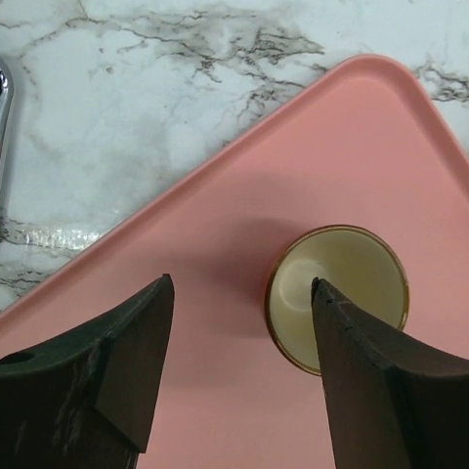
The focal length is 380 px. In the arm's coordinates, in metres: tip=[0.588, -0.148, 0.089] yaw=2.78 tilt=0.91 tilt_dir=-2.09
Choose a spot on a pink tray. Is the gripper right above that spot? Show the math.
Pink tray: pixel (361, 151)
Spot straight below the gripper: (225, 276)
Gap right in the image ≈ 0.077 m
Gap up in the image ≈ 0.070 m
Image right, in the arm's axes = (cos(yaw), sin(yaw)) = (cos(2.78), sin(2.78)) = (-0.935, 0.354)
Image up, in the arm's axes = (-sin(yaw), cos(yaw)) = (-0.354, -0.935)
Move = gap right * image right + gap up * image up = 0.077 * (-0.935, 0.354) + 0.070 * (-0.354, -0.935) = (-0.097, -0.038) m
Target = tip + move = (0.588, -0.148) + (-0.097, -0.038) = (0.491, -0.186) m
Length of the move = sqrt((-0.097)^2 + (-0.038)^2) = 0.104 m
Lined up (within 0.02 m)? 0.104 >= 0.02, so no
